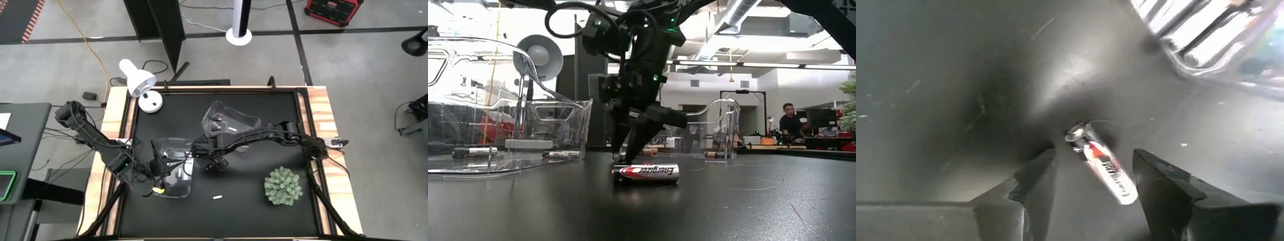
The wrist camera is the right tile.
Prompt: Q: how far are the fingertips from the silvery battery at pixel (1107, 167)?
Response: 1.4 cm

